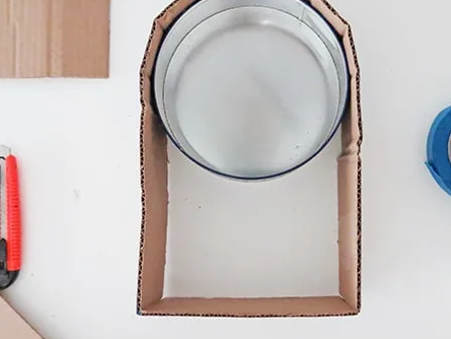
What's the depth to the round metal tin? Answer in a sentence.
The estimated depth of the round metal tin from the camera is 1009 mm.

